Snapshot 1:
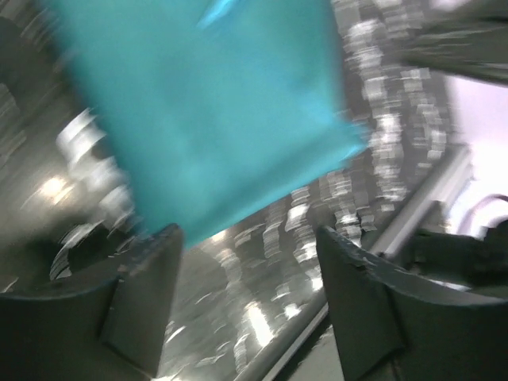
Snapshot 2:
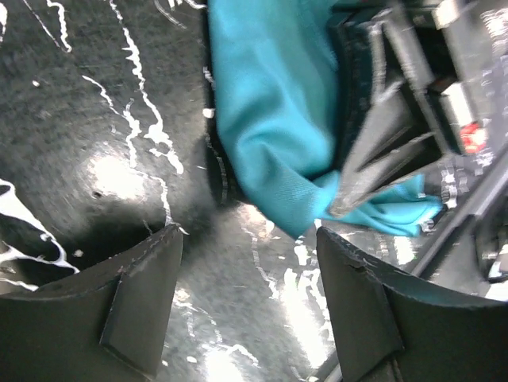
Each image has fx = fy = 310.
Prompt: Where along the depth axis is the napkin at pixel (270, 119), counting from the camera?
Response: 161 mm.

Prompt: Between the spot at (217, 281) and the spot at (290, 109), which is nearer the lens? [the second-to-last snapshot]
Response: The spot at (217, 281).

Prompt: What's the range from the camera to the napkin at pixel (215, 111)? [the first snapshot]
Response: 208 mm.

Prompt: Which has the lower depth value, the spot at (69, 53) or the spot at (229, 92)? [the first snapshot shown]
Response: The spot at (69, 53).

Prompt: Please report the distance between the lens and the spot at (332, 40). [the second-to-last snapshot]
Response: 300 mm.

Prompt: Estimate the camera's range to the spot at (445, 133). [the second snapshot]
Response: 173 mm.

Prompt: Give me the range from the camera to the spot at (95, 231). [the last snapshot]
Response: 136 mm.

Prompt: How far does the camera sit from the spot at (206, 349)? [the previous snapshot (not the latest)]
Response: 208 mm.

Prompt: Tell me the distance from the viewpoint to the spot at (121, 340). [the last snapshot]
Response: 76 mm.

